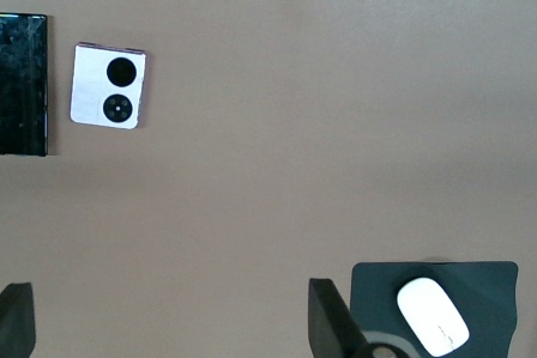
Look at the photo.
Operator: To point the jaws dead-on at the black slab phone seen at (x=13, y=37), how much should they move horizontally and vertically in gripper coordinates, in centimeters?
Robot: left by 19.2 cm, up by 11.4 cm
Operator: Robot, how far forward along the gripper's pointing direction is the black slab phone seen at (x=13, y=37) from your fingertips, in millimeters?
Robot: 340 mm
